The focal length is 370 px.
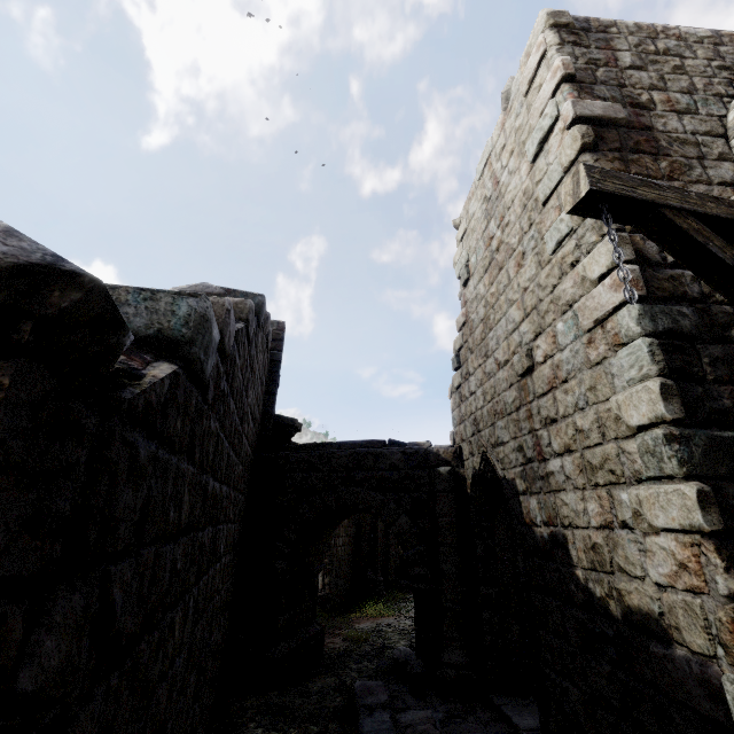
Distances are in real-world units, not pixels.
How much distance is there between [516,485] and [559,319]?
2638 millimetres

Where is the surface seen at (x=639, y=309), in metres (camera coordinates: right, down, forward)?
(2.57, -0.55, 3.46)

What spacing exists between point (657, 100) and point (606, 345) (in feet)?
11.9

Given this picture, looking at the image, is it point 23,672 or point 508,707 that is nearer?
point 23,672

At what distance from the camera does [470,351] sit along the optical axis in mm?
7938

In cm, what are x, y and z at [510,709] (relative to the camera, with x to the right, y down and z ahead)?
(223, 529, 568)

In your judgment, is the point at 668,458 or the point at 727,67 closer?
the point at 668,458

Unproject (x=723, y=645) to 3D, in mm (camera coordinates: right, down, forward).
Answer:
(2511, 1961, 2588)

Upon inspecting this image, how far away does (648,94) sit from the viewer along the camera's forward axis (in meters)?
4.83

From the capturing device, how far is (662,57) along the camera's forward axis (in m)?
5.19

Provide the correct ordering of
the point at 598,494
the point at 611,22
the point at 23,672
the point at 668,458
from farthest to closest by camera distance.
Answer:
the point at 611,22, the point at 598,494, the point at 668,458, the point at 23,672

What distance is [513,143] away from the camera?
245 inches

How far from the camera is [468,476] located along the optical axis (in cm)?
781

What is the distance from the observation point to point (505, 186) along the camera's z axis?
6.48 metres

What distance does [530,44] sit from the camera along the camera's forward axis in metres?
5.71

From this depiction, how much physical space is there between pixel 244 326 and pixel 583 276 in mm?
4070

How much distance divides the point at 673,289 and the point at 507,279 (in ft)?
9.20

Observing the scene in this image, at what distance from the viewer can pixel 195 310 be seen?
220cm

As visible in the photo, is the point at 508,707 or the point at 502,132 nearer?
the point at 508,707

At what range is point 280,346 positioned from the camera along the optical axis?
34.9 feet

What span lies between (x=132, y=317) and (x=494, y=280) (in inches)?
241

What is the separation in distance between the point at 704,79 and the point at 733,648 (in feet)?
22.2

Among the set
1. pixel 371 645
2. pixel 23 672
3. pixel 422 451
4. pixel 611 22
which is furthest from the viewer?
pixel 371 645
